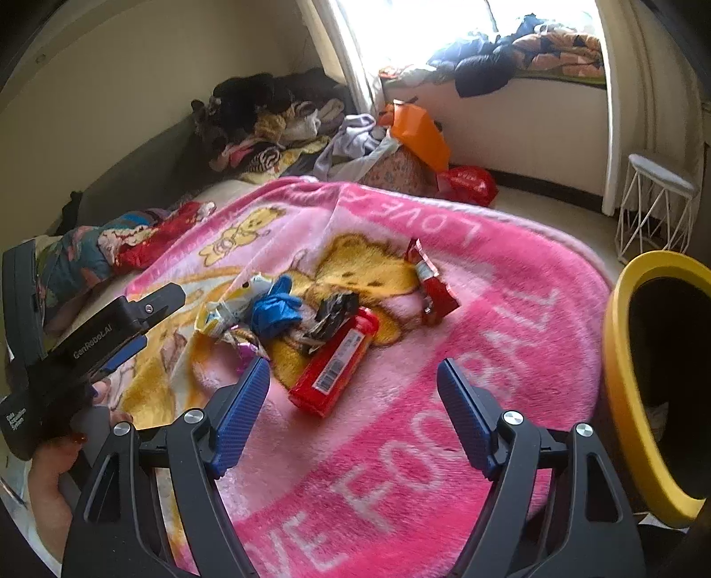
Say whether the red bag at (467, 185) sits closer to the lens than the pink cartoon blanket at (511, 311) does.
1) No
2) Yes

1)

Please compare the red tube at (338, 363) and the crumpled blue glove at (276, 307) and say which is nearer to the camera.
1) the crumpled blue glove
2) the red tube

2)

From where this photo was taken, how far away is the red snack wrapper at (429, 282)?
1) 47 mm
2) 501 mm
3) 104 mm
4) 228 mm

4)

